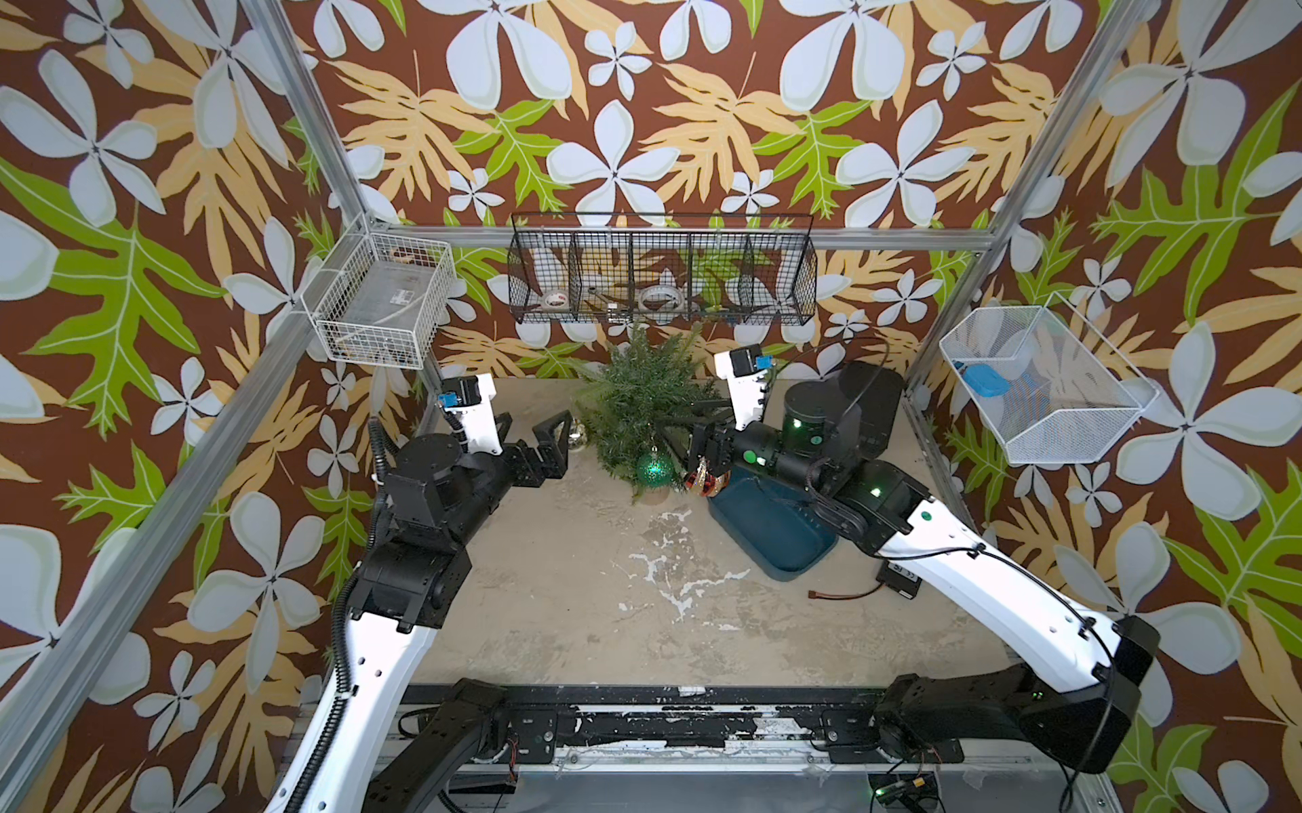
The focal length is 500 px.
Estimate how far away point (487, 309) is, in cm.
110.3
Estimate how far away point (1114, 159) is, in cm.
72.8
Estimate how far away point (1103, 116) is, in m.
0.75
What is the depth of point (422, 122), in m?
0.81
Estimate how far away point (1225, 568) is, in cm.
57.1
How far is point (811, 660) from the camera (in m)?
0.84
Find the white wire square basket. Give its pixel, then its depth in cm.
(383, 299), 87.5 cm
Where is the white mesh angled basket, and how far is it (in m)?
(1070, 395), 0.795 m
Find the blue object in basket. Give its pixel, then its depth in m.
(984, 379), 0.877 m
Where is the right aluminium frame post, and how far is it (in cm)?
(1110, 43), 71.6 cm
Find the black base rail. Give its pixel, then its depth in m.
(541, 725), 0.764 m
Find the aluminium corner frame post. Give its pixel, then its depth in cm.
(281, 44), 70.9 cm
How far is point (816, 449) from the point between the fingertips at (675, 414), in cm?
20.6
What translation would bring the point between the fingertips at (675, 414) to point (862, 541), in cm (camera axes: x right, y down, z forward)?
17.9, 13.2, -15.0
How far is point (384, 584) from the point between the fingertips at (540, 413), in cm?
27.5
